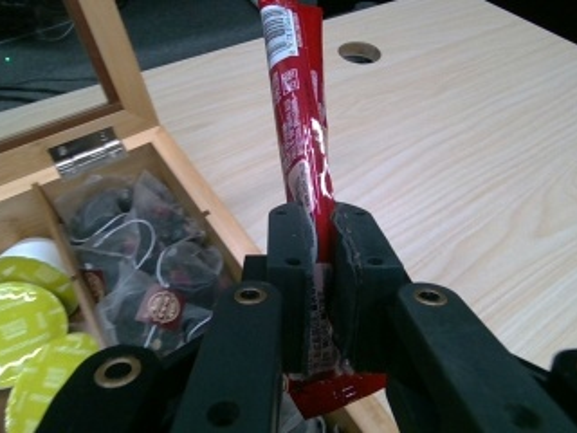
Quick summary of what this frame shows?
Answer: Black gripper jaws hold a slim red packet above a light wood-grain desk, next to a divided wooden box holding tea-bag-like pouches and green-topped items.
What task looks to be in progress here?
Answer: Picking or placing a packet
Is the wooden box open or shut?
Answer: Open
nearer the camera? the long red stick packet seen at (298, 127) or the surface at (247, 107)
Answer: the long red stick packet seen at (298, 127)
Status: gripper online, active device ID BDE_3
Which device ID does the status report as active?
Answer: BDE_3
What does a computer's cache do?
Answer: It keeps frequently used data close at hand so it can be accessed faster.
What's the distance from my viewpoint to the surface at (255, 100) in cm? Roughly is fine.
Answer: I'd say 40 cm.
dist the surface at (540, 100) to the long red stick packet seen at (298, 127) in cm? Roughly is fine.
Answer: About 41 cm.
